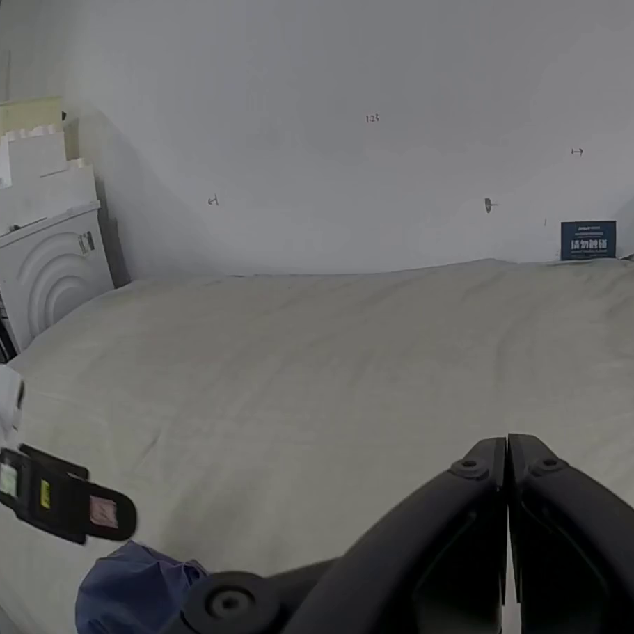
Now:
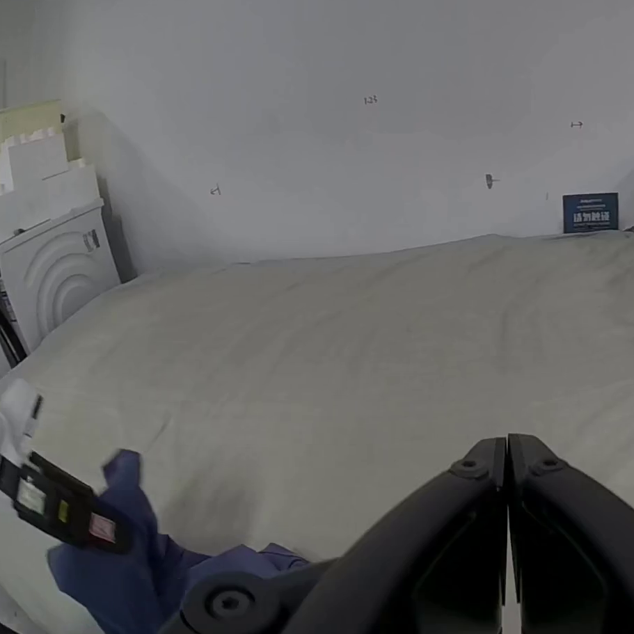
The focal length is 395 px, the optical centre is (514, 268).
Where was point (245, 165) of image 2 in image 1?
[244, 177]
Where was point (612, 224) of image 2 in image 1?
[610, 252]
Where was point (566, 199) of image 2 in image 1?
[564, 226]
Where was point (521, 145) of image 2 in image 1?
[522, 170]
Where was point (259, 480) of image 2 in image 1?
[251, 503]
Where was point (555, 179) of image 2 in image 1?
[554, 206]
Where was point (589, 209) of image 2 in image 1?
[586, 236]
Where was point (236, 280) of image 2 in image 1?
[231, 293]
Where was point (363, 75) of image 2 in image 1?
[367, 93]
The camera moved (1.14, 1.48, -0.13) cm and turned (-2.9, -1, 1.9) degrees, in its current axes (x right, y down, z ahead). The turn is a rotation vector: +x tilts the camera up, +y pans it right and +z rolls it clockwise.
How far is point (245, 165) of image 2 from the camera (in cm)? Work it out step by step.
In image 1: (244, 177)
Lens distortion: too large to triangulate
Estimated depth ≈ 111.3 cm
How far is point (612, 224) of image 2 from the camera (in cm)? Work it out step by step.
In image 1: (610, 252)
Lens distortion: small
With the camera's turn undone = (610, 252) rotated by (2.9, 1, -1.9) degrees = (617, 228)
Disparity in x = 617 - 612 = 5 px, too small to triangulate
Estimated depth ≈ 124.9 cm
